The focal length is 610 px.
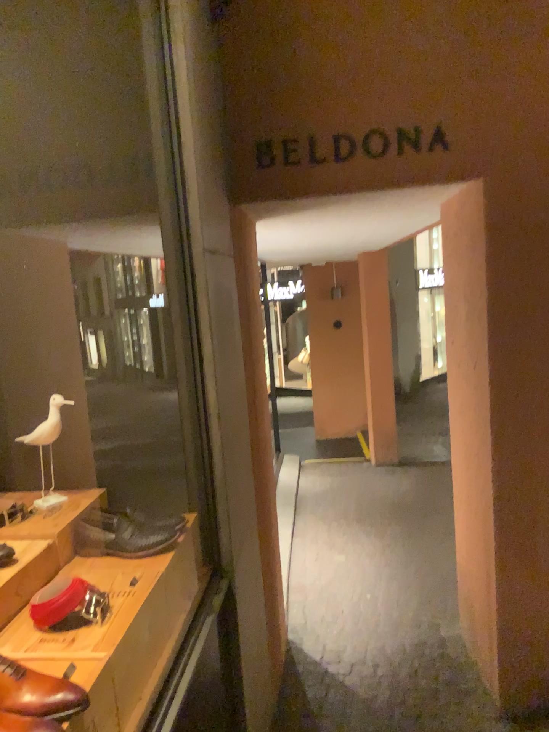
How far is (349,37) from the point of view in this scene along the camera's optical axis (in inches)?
85.5

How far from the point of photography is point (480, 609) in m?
2.68

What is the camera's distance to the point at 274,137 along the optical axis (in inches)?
87.8

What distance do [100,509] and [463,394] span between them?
171cm

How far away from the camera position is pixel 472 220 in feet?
8.15

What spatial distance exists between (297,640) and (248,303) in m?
1.81

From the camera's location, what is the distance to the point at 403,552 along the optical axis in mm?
4289

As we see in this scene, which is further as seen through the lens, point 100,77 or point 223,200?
point 223,200

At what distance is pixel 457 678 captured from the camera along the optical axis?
2.70 meters

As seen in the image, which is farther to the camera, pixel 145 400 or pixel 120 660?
pixel 145 400

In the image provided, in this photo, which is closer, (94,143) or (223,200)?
(94,143)

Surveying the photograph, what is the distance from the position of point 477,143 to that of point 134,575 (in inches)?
72.0

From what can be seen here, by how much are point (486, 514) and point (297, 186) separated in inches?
58.4

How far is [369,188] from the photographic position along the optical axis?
7.52 ft

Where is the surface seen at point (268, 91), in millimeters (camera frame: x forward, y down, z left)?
(2209, -968, 16)

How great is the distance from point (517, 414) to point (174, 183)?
57.4 inches

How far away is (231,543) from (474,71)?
1.85 m

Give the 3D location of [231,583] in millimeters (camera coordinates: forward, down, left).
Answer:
(1976, 732, 135)

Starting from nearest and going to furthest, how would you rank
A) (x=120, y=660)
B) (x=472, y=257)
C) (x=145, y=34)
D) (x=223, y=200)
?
(x=120, y=660) < (x=145, y=34) < (x=223, y=200) < (x=472, y=257)

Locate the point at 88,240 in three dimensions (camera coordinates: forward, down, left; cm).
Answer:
(181, -35, 55)

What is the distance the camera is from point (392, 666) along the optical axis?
283cm

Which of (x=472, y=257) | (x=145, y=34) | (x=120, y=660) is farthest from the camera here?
(x=472, y=257)

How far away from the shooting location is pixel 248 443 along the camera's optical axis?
2236mm
